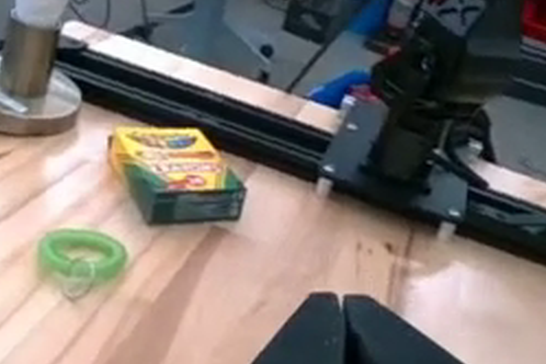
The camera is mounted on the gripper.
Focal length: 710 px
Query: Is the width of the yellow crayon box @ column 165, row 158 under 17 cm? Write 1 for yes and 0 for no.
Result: 1
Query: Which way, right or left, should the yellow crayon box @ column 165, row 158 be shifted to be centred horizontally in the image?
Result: right
